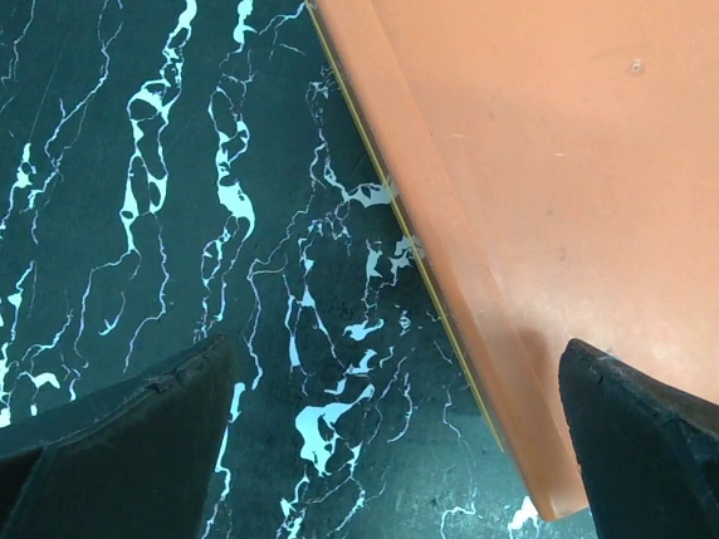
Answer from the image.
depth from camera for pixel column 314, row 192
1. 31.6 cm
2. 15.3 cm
1
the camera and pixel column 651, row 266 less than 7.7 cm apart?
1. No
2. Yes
1
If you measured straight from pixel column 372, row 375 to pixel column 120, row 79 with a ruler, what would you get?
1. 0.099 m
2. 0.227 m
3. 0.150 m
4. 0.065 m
2
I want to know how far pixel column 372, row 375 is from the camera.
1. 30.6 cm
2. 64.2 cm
1
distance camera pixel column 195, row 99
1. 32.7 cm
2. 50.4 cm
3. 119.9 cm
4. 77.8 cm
1
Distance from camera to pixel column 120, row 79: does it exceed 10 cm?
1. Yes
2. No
1
